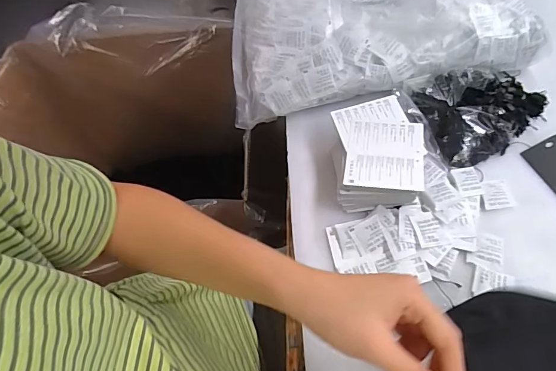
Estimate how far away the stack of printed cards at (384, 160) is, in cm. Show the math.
Edges: (390, 95), (390, 207)
Actual size ≈ 14.3 cm
Apparent size = 207 − 95 = 112 px
Focal length ≈ 370 px
Depth = focal length × actual size / apparent size = 370 × 14.3 / 112 = 47.2 cm
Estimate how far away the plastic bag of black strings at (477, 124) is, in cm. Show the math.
Edges: (439, 152), (546, 95)
Actual size ≈ 16.4 cm
Apparent size = √((546 − 439)² + (152 − 95)²) = 121 px
Depth = focal length × actual size / apparent size = 370 × 16.4 / 121 = 50.1 cm
